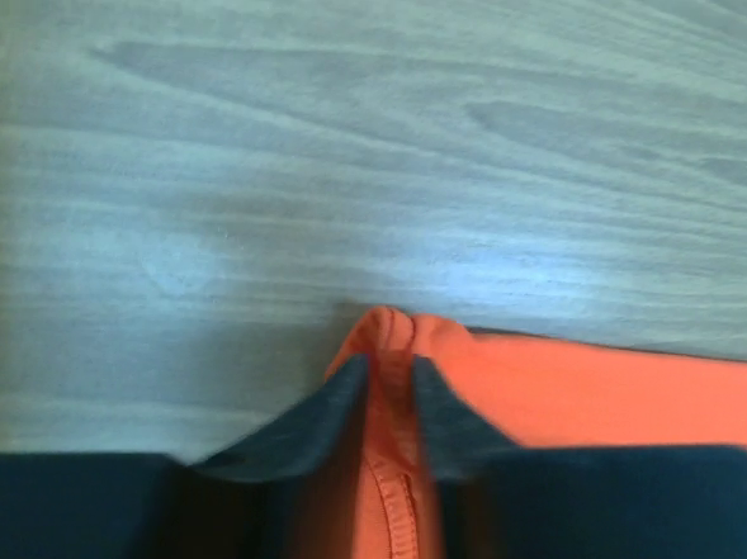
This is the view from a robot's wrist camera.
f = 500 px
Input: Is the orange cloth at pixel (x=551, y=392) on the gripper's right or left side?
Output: right
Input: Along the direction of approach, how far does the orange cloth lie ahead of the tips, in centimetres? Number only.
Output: 1.8
